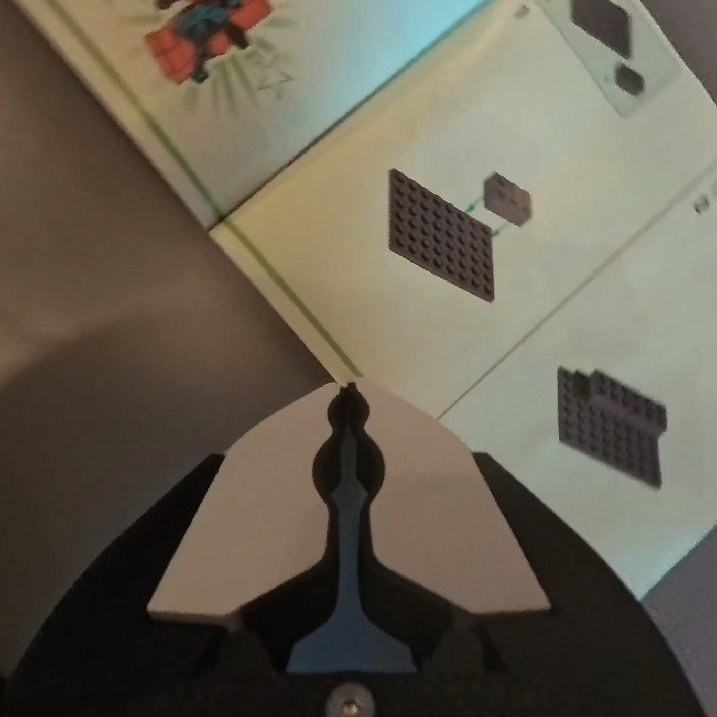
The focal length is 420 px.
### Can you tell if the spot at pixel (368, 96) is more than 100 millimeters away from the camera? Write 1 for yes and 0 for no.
1

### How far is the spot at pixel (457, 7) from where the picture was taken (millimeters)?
167 millimeters.

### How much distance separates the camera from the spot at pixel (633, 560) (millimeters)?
149 millimeters.

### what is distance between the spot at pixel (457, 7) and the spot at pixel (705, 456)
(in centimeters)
19 centimeters.

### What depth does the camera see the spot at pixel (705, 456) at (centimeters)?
16 centimeters.

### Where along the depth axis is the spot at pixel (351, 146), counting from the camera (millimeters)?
159 millimeters.

